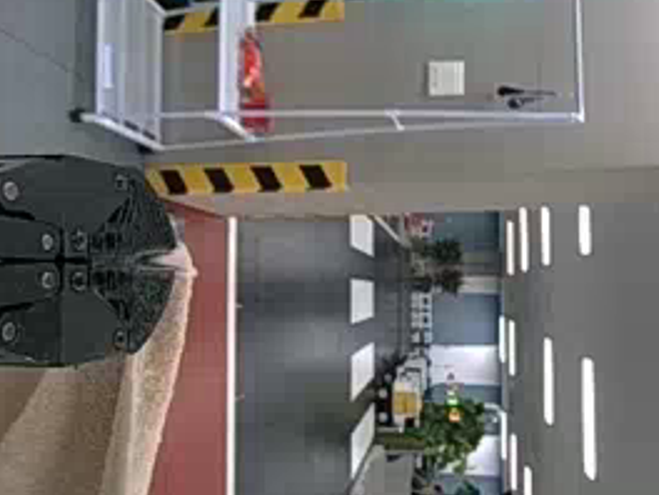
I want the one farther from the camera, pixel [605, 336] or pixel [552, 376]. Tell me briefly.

Pixel [552, 376] is more distant.

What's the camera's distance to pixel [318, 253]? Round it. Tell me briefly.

It's about 5.0 metres away.

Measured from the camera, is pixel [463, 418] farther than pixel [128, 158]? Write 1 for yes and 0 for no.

1

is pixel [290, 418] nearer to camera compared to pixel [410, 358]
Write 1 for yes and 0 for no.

1

